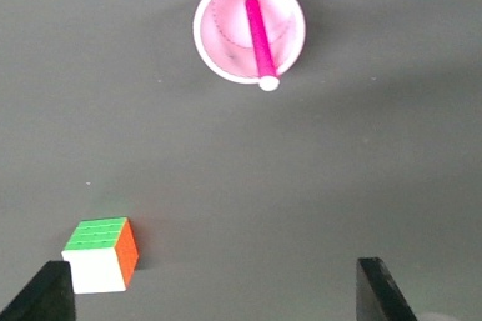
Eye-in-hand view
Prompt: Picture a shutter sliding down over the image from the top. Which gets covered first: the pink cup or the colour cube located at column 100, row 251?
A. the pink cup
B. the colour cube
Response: A.

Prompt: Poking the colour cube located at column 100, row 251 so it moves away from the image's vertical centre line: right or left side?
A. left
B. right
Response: B.

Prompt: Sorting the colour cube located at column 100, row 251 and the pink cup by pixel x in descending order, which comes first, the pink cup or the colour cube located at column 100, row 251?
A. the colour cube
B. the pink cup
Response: B.

